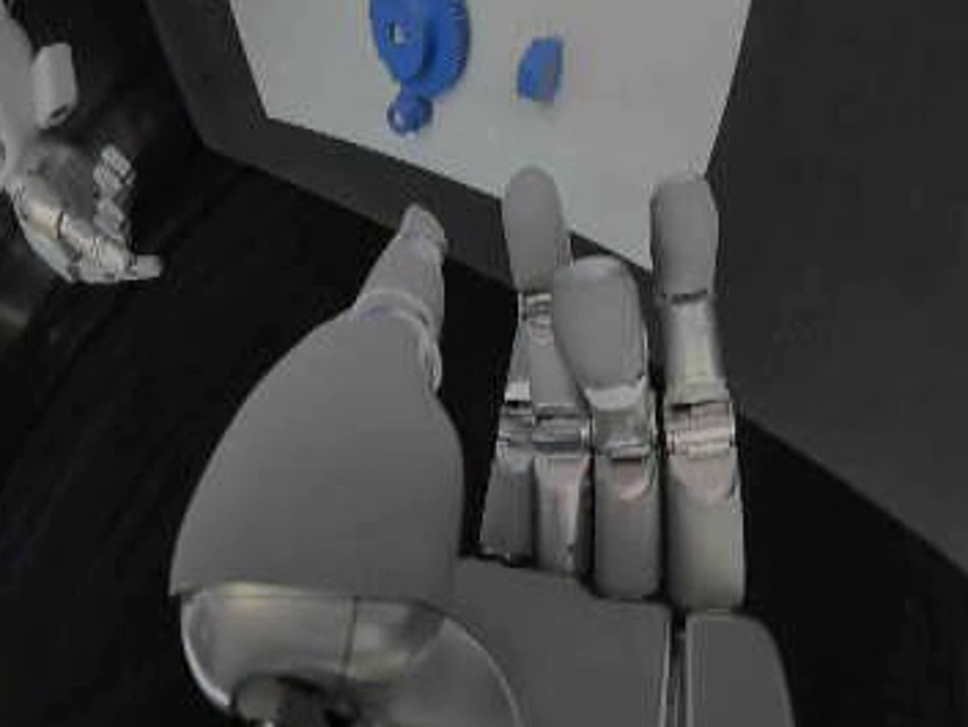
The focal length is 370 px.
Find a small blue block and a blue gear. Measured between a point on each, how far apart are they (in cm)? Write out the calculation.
Small blue block: at (541, 69), depth ~ 12.7 cm
Blue gear: at (418, 17), depth ~ 14.4 cm
Difference across the image ~ 6.2 cm
Depth difference = 14.4 - 12.7 = 1.7 cm
Distance = sqrt(difference across the image**2 + depth difference**2) = sqrt(6.2**2 + 1.7**2) = 6.4 cm
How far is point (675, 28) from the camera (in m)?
0.107
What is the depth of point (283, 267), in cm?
93.6
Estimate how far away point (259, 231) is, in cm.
107.0
